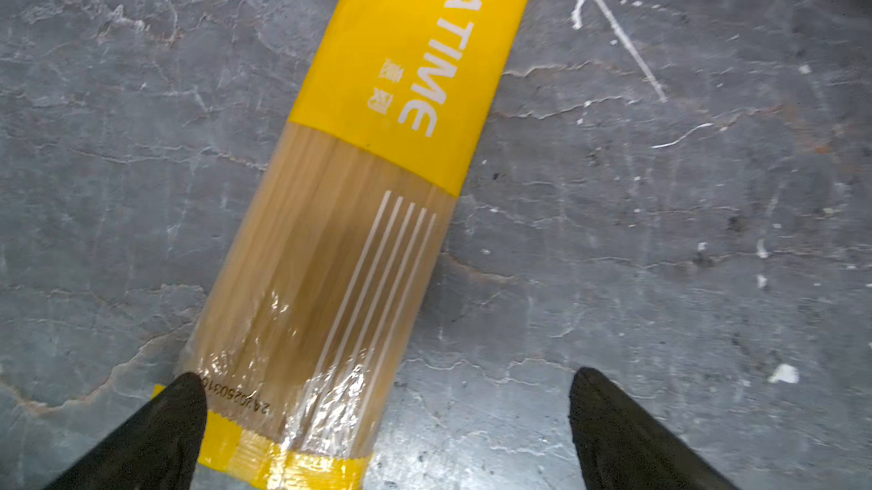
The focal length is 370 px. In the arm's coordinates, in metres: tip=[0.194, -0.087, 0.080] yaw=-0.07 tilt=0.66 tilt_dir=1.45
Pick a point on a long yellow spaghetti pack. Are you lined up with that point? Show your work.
Long yellow spaghetti pack: at (298, 340)
Going straight down, the gripper lands at: (383, 355)
Gap right in the image ≈ -0.032 m
Gap up in the image ≈ 0.006 m
Image right, in the arm's axes = (cos(yaw), sin(yaw)) = (cos(-0.07), sin(-0.07)) = (0.998, -0.070)
Image up, in the arm's axes = (-sin(yaw), cos(yaw)) = (0.070, 0.998)
Move = gap right · image right + gap up · image up = -0.032 · (0.998, -0.070) + 0.006 · (0.070, 0.998) = (-0.032, 0.008) m
Goal = tip + move = (0.194, -0.087) + (-0.032, 0.008) = (0.162, -0.079) m
Distance to move = √((-0.032)² + 0.008²) = 0.033 m
Lined up (within 0.02 m)? 0.033 ≥ 0.02, so no
